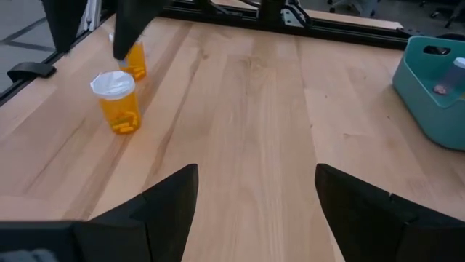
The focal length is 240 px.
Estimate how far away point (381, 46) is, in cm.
54.9
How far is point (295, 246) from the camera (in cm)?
22.2
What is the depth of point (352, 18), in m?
0.636
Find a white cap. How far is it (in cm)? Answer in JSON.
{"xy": [113, 84], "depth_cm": 25.9}
